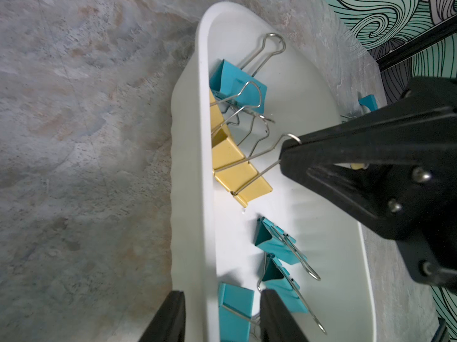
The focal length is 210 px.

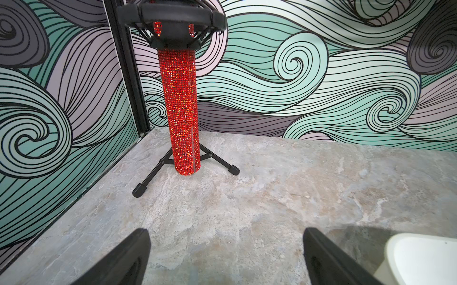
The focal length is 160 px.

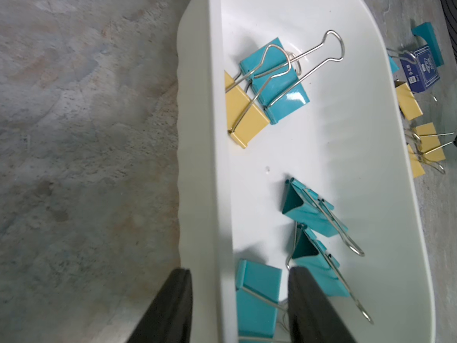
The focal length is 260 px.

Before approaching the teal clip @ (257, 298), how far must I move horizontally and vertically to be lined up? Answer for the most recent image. Right by 0.010 metres, down by 0.049 metres
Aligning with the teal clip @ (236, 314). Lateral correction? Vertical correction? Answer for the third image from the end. Right by 0.009 metres, down by 0.048 metres
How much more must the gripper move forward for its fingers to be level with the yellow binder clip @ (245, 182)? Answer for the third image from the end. 0.093 metres
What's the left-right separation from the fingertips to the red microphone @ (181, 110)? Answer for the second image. Left by 0.058 metres
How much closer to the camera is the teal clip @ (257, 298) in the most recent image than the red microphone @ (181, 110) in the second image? 0.076 metres
